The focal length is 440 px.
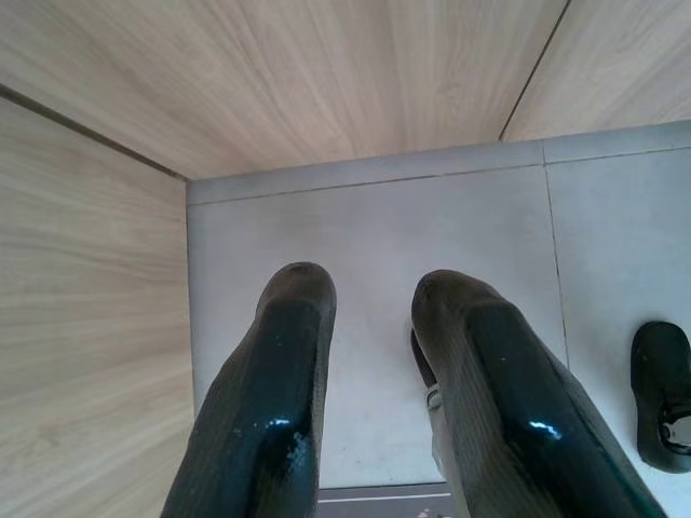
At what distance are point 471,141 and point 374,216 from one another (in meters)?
0.18

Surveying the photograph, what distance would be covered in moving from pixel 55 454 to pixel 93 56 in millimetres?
371

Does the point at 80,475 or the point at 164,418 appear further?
the point at 164,418

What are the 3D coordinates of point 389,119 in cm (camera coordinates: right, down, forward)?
(4.7, -16.2, 51.1)

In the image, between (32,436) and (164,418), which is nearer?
(32,436)

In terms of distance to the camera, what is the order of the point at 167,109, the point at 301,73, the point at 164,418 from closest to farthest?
the point at 301,73, the point at 167,109, the point at 164,418

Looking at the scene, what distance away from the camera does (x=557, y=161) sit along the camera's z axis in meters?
0.64

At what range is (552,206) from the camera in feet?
2.10

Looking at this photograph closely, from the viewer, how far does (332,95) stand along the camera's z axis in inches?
17.29

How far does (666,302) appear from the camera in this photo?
1.970 feet

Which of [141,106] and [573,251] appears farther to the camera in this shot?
[573,251]

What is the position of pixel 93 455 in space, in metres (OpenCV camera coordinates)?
(-0.278, 0.216, 0.469)

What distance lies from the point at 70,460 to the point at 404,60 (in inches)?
19.99

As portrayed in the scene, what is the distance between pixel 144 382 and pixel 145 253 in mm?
170

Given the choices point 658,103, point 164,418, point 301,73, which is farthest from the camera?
point 164,418

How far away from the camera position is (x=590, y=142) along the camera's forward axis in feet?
2.08

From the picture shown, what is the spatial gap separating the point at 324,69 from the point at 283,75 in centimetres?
3.7

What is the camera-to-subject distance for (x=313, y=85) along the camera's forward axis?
415 millimetres

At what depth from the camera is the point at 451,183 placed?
0.66 metres

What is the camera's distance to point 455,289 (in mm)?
84

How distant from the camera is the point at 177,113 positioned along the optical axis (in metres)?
0.45

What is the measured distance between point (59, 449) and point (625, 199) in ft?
2.50

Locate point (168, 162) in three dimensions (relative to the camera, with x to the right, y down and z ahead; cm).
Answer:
(-24.9, -13.1, 60.1)
